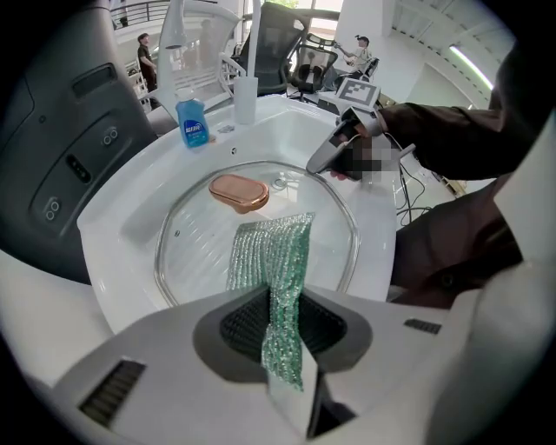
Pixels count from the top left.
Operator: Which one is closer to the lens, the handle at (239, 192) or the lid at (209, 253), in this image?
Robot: Closer: the handle
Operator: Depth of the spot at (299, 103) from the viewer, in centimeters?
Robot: Its depth is about 37.6 centimeters.
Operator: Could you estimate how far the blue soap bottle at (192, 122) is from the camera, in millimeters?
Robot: About 181 millimeters.
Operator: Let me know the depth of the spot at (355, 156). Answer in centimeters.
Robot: It's about 20.4 centimeters away.
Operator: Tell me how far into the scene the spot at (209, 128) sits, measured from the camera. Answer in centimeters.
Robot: I'd estimate 25.6 centimeters.
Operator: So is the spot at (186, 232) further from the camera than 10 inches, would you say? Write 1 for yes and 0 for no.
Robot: 0
